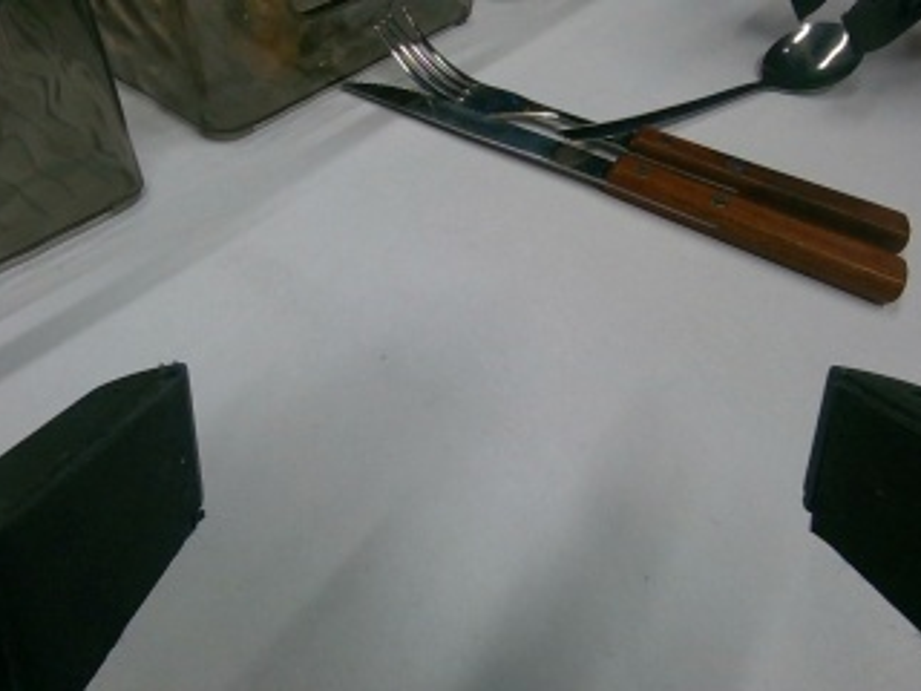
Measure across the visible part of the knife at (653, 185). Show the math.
Physical span ≈ 18.0 cm
Edge pixels: (419, 92), (903, 285)
Apparent span = √((903 − 419)² + (285 − 92)²) = 521 px
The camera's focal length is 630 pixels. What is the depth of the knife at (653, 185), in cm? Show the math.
Distance = focal length × physical span / apparent span = 630 × 18.0 / 521 = 21.8 cm
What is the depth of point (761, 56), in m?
0.308
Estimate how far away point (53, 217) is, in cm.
17.2
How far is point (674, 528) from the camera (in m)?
0.147
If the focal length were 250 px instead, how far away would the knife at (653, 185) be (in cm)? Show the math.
Distance = focal length × physical span / apparent span = 250 × 18.0 / 521 = 8.6 cm
